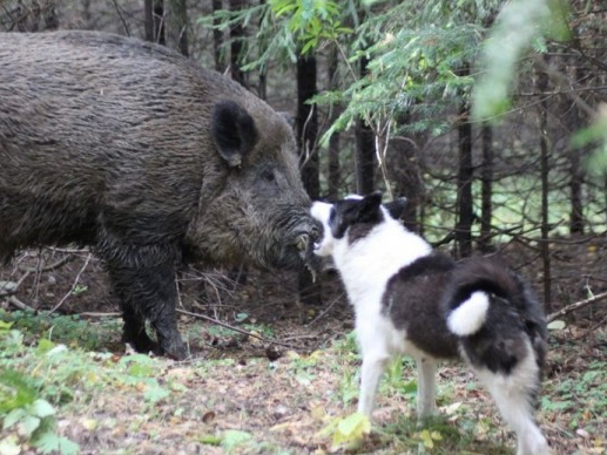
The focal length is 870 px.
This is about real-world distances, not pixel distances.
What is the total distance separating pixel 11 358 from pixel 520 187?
10.4 m

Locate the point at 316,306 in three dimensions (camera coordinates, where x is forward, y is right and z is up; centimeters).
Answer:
(1336, 20, -122)

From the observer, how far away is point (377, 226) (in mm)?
5707

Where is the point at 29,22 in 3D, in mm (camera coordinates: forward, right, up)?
(12797, -3995, 2993)

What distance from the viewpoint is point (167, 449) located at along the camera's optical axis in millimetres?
4840

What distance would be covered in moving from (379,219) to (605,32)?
3.04 meters

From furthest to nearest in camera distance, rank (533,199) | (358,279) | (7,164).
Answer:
(533,199), (7,164), (358,279)

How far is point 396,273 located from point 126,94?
4.34 m

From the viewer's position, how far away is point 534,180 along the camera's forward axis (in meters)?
14.2

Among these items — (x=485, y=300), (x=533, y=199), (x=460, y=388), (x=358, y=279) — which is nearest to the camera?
(x=485, y=300)

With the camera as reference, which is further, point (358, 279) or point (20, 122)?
point (20, 122)

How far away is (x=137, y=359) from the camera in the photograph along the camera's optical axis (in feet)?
22.6

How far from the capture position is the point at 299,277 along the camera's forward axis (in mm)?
13778

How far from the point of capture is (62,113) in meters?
8.40

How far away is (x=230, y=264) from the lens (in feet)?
30.3

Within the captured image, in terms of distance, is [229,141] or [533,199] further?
[533,199]

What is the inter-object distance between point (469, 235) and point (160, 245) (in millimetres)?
5681

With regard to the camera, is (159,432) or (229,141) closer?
(159,432)

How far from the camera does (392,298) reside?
5210mm

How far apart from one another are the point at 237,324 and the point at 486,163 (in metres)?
4.71

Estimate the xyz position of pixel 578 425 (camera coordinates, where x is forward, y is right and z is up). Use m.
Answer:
(6.04, 1.92, -1.38)

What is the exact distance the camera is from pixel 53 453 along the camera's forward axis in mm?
4620

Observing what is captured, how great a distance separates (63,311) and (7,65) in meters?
3.97
